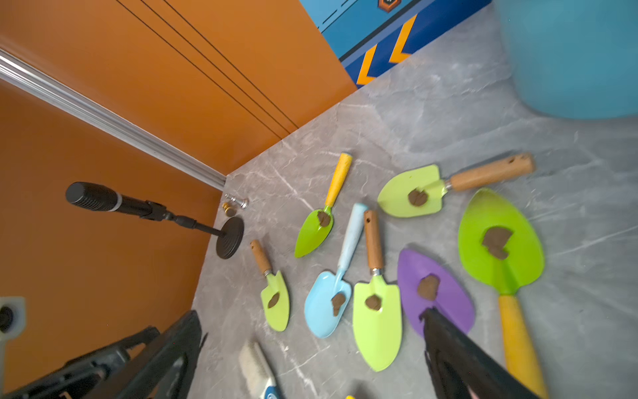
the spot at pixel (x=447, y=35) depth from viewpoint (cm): 42.9
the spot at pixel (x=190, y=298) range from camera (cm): 70.6
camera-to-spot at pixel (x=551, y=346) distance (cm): 20.1
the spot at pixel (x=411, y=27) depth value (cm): 44.9
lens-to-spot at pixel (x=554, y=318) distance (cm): 20.6
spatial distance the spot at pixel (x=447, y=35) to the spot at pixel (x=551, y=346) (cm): 47.4
